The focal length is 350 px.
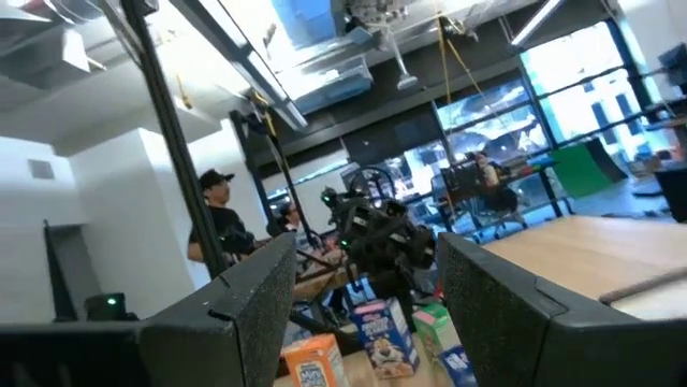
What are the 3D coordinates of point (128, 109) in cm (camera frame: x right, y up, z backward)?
(-209.7, 80.8, -339.9)

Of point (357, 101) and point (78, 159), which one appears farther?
point (357, 101)

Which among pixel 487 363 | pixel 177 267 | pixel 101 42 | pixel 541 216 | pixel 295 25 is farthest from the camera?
pixel 541 216

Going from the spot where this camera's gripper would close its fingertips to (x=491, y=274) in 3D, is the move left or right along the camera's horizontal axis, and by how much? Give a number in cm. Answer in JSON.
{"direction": "right", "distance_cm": 2.2}

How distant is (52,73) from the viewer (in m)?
2.576

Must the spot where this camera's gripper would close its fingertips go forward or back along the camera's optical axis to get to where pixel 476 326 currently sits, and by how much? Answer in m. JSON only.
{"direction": "back", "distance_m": 0.027}

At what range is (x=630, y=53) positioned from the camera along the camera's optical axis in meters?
4.269

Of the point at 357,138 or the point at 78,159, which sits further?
the point at 357,138

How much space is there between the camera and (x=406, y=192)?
473.8cm

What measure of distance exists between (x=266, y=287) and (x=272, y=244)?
2.2 cm

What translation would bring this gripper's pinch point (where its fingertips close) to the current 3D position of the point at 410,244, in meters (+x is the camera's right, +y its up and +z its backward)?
(0.111, -0.074, -0.504)

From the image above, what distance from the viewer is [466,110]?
4688 mm

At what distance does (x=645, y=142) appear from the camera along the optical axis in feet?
13.498

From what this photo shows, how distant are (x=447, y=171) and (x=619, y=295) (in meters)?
4.276

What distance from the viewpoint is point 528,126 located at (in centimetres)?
458.5

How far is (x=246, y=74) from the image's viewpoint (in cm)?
319.1

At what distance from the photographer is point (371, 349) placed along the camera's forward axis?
0.599m

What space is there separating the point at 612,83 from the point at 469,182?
227.2cm

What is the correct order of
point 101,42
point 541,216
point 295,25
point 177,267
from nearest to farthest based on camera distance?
point 101,42
point 295,25
point 177,267
point 541,216

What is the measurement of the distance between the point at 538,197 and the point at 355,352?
14.392 feet

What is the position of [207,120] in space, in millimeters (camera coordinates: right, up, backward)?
(-1509, 794, -3920)

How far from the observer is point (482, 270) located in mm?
79

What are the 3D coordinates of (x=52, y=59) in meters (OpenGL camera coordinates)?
(-2.050, 0.932, -2.440)

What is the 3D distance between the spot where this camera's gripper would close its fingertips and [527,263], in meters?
0.426

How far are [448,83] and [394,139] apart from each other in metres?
1.045

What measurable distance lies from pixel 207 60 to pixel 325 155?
2.130m

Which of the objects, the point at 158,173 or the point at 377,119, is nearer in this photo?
the point at 158,173
